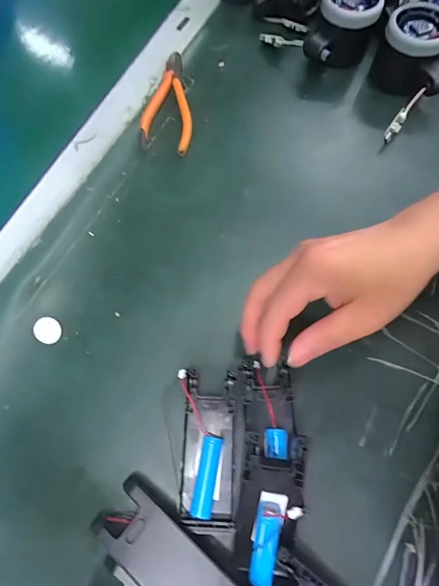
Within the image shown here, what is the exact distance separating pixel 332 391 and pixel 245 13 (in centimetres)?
41.7

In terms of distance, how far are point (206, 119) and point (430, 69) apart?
214 mm

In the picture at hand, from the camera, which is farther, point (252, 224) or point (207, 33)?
point (207, 33)

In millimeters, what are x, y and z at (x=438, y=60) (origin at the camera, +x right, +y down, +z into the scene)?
(207, -219, 324)

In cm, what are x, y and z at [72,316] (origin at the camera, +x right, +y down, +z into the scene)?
(-12.1, 1.9, 28.3)

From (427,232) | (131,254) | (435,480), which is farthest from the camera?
(131,254)

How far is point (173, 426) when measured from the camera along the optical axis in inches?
9.93

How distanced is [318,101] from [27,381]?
0.381 metres

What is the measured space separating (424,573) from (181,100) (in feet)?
1.416

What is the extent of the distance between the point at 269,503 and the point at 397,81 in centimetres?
39.8

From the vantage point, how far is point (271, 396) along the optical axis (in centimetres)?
25.7

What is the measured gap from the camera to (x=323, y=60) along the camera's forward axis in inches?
13.86

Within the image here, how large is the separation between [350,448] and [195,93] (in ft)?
1.174

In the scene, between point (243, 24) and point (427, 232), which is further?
point (243, 24)

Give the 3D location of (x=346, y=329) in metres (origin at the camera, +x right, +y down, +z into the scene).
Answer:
(0.074, 0.021, 0.201)

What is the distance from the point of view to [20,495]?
0.770ft

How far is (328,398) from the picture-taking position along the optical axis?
0.258 m

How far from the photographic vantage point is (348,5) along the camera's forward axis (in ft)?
1.100

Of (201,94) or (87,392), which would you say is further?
(201,94)

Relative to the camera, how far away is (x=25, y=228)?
0.315m

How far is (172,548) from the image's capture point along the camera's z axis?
0.213m

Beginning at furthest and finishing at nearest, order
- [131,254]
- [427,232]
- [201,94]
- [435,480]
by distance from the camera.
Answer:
[201,94] > [131,254] > [435,480] > [427,232]

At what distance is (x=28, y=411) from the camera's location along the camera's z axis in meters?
0.258
